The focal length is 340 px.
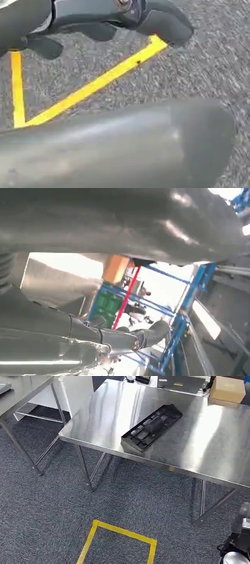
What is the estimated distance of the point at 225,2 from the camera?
796 mm

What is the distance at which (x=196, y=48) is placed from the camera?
2.568 feet

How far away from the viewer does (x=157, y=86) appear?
0.775 meters

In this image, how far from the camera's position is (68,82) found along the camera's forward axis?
0.911 meters

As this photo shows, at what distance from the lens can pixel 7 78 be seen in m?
1.037

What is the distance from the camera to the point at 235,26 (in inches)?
29.51
